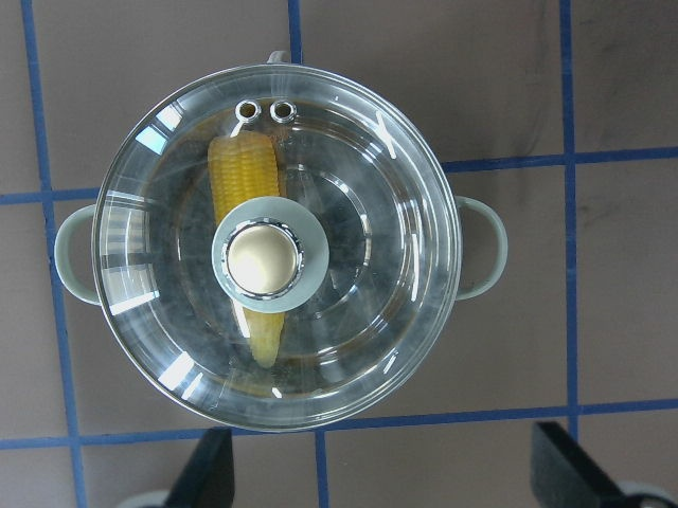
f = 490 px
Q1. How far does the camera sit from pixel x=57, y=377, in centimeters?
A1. 47.1 cm.

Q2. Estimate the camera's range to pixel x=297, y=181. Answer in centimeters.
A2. 37.6 cm.

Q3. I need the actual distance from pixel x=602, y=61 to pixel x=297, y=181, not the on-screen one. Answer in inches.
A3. 11.8 in.

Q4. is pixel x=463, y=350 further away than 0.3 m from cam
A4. Yes.

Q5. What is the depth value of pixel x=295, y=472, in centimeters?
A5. 47.8 cm.

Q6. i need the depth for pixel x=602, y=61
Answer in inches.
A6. 17.3 in.

